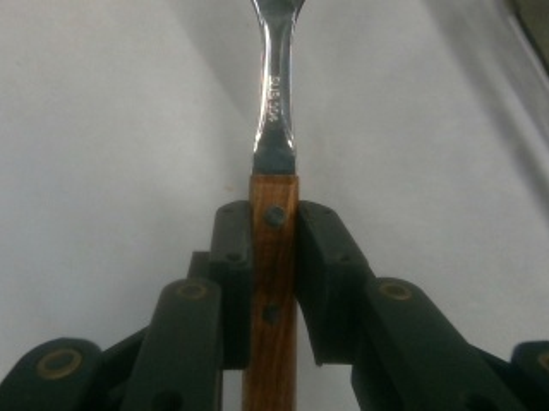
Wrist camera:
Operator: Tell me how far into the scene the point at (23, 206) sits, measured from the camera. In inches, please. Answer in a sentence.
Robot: From the lens, the point at (23, 206) is about 4.8in away.
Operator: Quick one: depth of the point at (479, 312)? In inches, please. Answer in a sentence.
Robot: Measured from the camera, the point at (479, 312) is 5.7in away.
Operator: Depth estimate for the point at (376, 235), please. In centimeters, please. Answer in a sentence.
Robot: The point at (376, 235) is at a depth of 13.9cm.
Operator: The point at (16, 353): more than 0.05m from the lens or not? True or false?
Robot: true
